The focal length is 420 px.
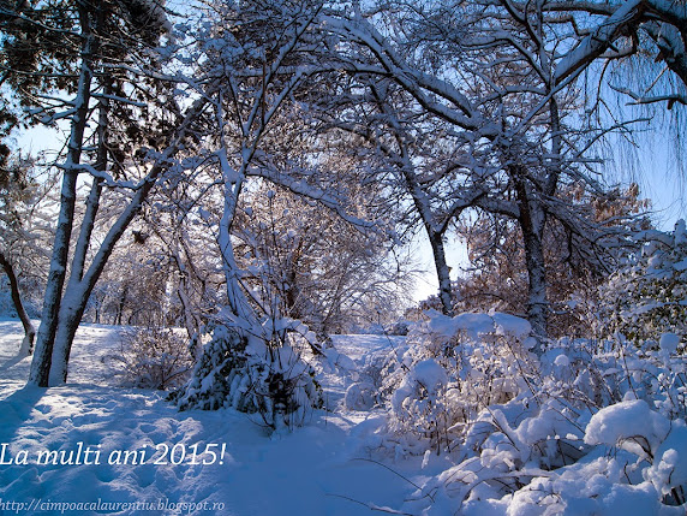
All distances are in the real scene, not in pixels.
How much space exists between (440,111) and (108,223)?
9310 millimetres

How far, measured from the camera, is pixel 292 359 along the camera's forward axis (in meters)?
3.83

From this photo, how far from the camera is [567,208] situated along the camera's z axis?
6.13m

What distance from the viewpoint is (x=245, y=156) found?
4.79 meters

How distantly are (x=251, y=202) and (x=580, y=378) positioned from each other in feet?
21.4

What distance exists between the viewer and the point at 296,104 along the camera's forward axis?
546 cm

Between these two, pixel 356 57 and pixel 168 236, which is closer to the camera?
pixel 356 57

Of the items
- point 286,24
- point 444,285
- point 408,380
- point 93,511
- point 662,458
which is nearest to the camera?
point 662,458

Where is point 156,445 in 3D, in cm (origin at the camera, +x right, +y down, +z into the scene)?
(-138, 138, 313)

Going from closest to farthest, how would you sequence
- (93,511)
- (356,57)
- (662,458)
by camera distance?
(662,458)
(93,511)
(356,57)

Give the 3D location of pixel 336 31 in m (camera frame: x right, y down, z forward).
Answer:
(-0.09, -2.94, 5.51)

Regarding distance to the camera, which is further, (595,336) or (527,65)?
(527,65)

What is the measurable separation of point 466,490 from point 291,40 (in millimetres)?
5461

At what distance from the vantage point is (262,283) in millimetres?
4202

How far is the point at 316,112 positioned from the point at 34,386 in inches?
212

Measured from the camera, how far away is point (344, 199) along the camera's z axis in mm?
6433

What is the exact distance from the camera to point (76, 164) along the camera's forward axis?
21.4 feet

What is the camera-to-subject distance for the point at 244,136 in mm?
5046

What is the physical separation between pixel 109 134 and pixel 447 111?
241 inches

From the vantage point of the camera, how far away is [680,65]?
4.24 m

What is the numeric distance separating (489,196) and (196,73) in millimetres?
4855

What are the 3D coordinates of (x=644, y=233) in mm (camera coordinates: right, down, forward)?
(2226, -178, 3123)

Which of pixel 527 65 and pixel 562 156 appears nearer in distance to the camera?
pixel 562 156
